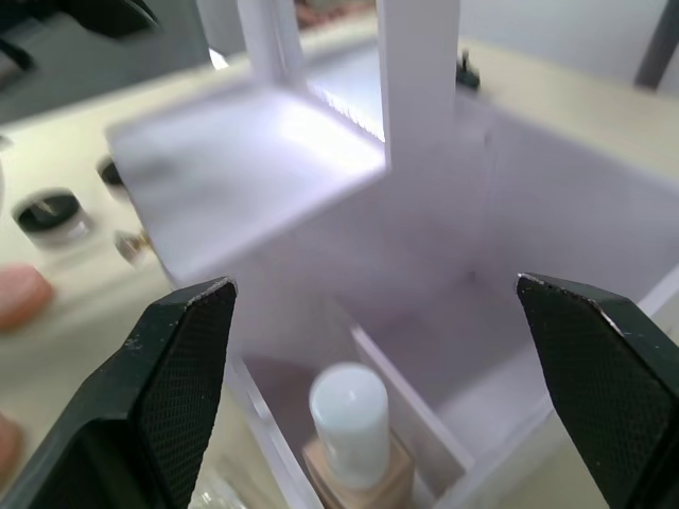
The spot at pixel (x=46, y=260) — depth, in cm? 36.7 centimetres
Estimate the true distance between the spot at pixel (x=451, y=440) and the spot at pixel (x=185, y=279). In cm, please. 12.0 centimetres
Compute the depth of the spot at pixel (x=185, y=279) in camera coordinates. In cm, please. 16.7 centimetres
